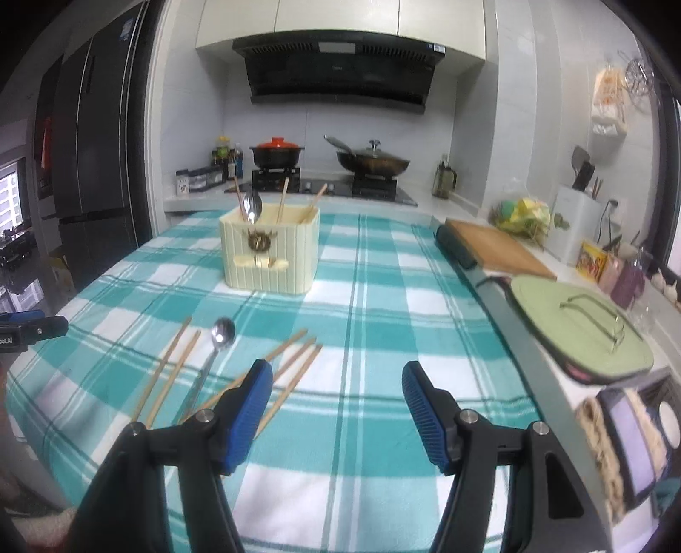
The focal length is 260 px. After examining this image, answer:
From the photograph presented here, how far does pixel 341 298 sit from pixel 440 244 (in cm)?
42.7

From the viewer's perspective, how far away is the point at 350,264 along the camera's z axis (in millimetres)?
561

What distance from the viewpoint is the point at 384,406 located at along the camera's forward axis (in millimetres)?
267

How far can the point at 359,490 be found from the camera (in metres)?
0.18

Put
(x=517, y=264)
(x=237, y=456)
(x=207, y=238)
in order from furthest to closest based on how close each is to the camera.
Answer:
(x=207, y=238) > (x=517, y=264) > (x=237, y=456)

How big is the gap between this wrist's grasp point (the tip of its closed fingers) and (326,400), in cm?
16.5

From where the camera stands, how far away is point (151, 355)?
0.943ft

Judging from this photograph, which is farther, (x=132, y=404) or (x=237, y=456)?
(x=132, y=404)

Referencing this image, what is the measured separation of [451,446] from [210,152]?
1.47m

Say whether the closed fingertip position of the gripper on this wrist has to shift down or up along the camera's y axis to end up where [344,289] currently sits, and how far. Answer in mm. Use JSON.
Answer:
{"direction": "up", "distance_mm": 45}

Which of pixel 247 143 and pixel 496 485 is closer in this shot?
pixel 496 485

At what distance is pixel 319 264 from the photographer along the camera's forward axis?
550mm

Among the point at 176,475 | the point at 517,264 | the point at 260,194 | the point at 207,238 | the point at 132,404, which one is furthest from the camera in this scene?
the point at 260,194

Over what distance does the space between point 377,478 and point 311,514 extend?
6.9cm

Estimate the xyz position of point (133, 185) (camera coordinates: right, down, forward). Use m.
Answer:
(-0.807, -0.432, 0.742)

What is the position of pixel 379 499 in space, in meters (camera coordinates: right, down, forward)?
(0.038, 0.179, 0.174)

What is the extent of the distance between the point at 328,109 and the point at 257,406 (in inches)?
56.62

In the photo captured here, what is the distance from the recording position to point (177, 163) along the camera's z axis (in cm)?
86.9

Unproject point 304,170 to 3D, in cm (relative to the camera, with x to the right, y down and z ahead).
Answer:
(-16.9, -67.5, 130.8)

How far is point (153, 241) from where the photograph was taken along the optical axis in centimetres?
62.5

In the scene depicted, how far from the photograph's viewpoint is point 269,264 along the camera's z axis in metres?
0.42

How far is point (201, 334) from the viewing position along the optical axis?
337 millimetres

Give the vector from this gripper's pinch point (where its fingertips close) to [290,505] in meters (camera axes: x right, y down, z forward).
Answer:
(-0.040, 0.142, 0.036)

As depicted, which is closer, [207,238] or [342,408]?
[342,408]

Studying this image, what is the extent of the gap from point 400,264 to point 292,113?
1.12 metres

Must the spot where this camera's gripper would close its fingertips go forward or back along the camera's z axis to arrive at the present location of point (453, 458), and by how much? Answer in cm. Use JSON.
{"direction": "back", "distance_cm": 7.0}

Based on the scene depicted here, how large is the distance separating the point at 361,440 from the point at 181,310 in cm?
33.8
